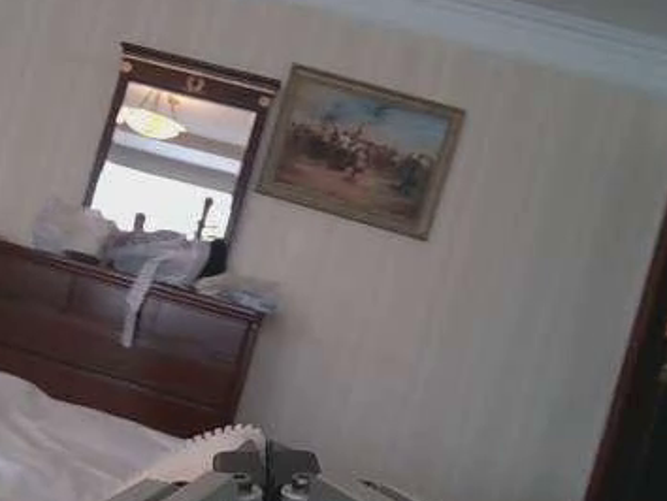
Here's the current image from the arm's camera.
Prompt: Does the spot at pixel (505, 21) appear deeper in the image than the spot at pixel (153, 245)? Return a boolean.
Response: true

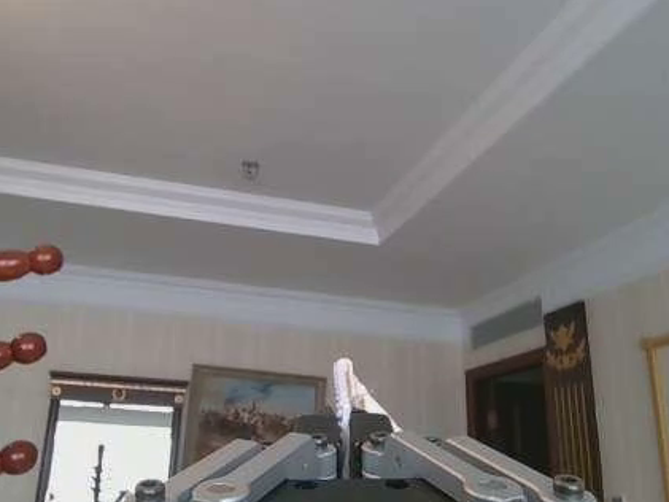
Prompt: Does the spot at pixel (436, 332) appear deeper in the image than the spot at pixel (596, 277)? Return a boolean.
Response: true

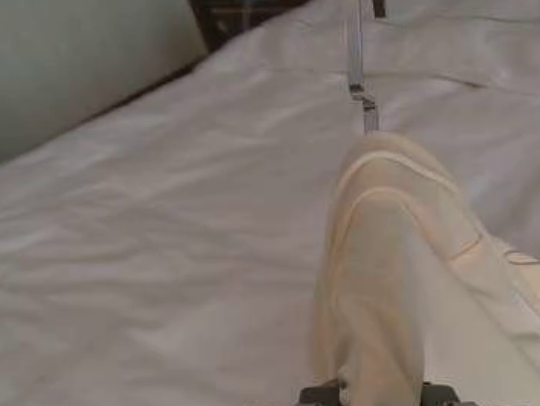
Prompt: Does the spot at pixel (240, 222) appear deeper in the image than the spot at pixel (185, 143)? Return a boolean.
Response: false

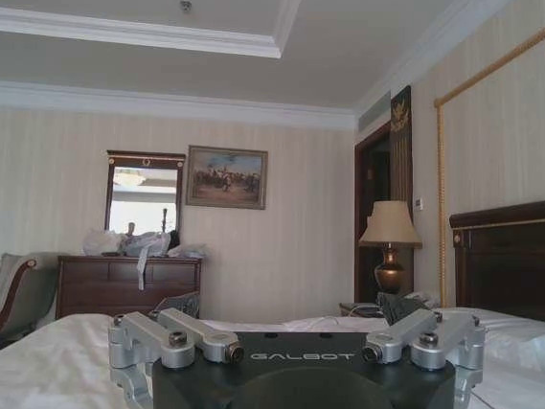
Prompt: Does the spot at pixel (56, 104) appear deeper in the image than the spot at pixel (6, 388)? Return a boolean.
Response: true

